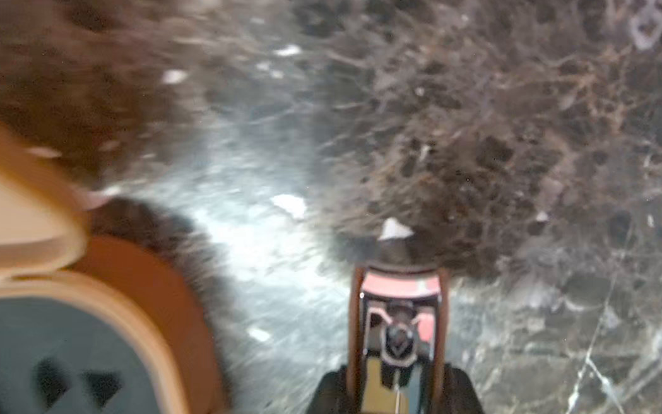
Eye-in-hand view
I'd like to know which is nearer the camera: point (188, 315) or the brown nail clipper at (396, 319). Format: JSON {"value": "brown nail clipper at (396, 319)"}
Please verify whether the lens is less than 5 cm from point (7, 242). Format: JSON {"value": false}
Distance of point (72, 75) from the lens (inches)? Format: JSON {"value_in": 4.4}
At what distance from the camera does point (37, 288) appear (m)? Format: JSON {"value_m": 0.115}
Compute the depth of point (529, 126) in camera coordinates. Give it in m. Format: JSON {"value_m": 0.097}
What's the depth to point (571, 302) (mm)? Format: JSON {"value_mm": 114}
